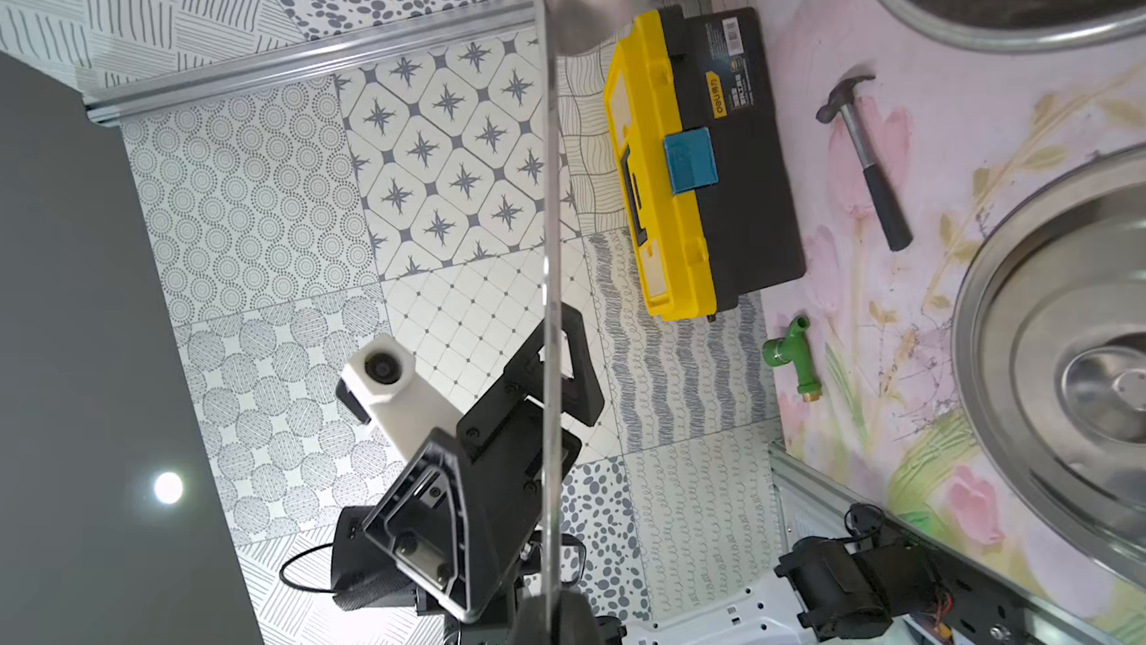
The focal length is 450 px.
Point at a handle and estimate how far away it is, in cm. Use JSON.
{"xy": [894, 224], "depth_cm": 42.8}
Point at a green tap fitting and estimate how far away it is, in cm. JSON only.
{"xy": [782, 350], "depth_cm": 64.0}
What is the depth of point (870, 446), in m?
0.539
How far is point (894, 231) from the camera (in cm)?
42.9
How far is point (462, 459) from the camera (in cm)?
17.3
